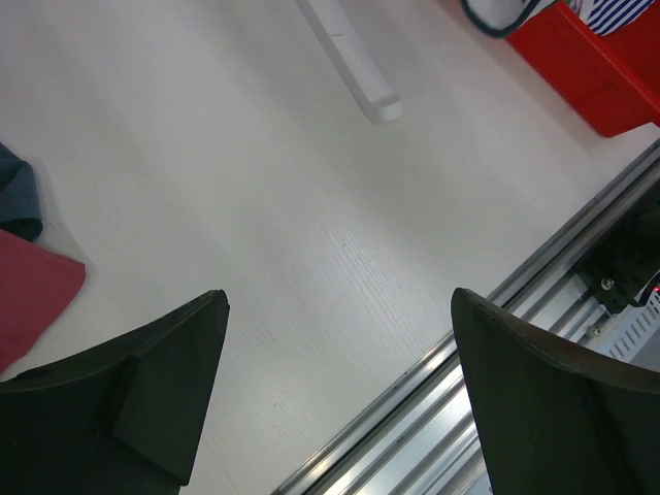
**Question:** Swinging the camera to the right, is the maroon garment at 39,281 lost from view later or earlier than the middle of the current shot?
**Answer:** earlier

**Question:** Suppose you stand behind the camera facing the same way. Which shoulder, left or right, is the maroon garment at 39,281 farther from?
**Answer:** right

